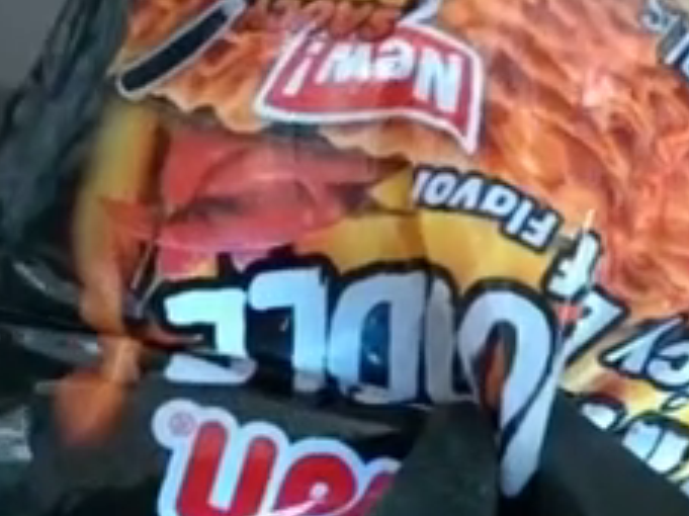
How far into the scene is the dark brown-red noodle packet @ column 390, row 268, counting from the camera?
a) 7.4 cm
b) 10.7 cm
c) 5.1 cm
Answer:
b)
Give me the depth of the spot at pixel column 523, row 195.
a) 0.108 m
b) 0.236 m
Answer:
a)
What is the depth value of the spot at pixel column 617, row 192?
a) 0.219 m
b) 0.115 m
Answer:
b)
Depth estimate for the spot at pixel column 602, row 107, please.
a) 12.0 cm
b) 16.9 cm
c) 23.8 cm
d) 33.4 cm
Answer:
a)
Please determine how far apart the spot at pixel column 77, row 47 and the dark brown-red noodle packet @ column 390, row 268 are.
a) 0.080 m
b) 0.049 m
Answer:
b)
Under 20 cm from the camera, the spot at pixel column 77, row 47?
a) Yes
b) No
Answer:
a)
